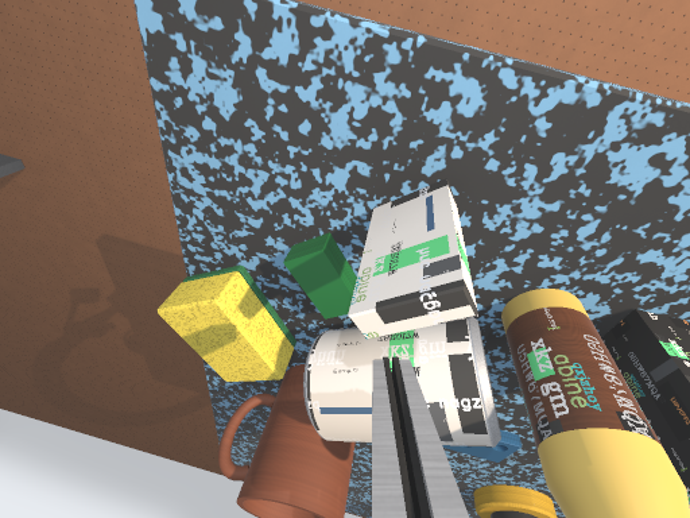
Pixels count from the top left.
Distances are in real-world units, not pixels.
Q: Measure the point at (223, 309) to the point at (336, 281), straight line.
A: 76 mm
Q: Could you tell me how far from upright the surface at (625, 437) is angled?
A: 0°
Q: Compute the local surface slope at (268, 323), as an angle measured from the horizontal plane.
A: 88°
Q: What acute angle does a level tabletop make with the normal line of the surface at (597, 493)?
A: 20°
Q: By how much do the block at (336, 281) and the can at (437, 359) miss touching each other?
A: 12 mm
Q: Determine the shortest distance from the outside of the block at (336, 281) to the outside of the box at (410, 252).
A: 32 mm
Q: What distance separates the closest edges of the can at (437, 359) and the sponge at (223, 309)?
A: 36 mm
